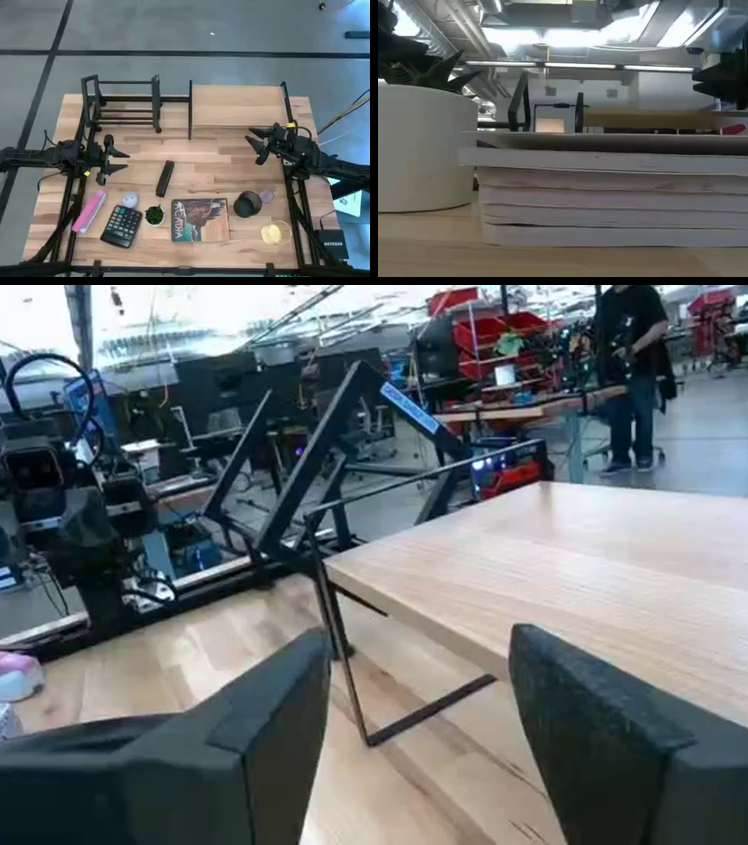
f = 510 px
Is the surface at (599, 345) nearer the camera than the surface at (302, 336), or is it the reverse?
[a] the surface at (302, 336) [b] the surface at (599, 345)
b

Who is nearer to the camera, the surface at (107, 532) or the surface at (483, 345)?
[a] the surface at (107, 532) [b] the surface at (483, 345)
a

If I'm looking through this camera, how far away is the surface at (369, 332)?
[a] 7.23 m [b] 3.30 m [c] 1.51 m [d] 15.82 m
b

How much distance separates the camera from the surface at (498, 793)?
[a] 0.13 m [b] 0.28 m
b

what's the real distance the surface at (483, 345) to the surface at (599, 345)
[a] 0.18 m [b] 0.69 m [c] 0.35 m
b

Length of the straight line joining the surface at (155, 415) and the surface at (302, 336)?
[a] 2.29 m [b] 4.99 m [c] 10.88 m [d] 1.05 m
d

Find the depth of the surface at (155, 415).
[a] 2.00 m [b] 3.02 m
b

